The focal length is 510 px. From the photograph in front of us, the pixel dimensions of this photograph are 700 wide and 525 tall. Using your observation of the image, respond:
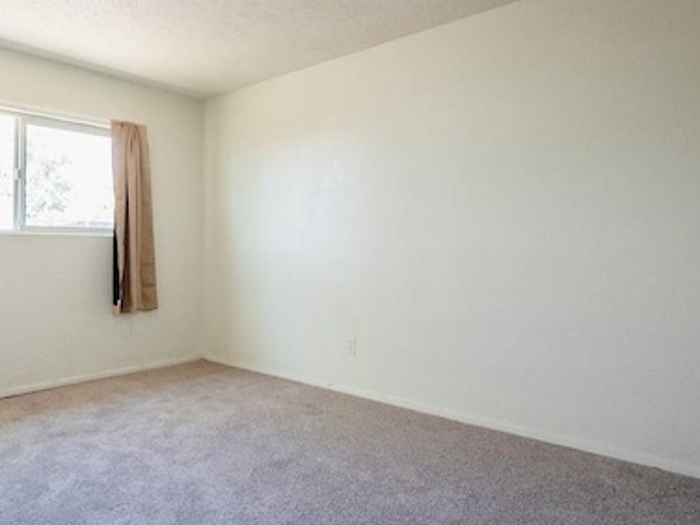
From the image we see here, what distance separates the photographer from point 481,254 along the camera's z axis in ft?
11.0

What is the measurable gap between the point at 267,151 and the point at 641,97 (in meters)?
2.67

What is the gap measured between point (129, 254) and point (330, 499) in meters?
2.77

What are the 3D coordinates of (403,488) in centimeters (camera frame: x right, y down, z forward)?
(21, 100, 239)

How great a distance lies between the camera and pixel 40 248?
353cm

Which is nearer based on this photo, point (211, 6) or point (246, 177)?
point (211, 6)

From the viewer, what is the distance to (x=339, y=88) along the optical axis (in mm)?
3919

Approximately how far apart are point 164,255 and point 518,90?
10.3 ft

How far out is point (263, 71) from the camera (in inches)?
162

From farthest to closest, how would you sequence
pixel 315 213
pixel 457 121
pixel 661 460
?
1. pixel 315 213
2. pixel 457 121
3. pixel 661 460

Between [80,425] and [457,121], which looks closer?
[80,425]

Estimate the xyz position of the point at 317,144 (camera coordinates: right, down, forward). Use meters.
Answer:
(-0.28, -0.96, 4.07)

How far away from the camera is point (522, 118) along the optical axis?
3.19 metres

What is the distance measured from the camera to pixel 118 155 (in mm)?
3962

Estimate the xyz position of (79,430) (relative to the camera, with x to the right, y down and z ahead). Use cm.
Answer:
(-158, 98, 277)

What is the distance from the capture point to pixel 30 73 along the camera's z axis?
3.41 m

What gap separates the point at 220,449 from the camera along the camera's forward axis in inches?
105

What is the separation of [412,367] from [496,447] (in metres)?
0.79

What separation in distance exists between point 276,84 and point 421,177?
64.7 inches

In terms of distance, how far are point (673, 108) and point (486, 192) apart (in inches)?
38.0

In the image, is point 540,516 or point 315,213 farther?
point 315,213

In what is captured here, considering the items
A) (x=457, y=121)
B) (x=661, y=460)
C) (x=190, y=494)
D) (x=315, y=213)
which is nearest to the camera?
(x=190, y=494)

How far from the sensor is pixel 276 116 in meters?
4.31
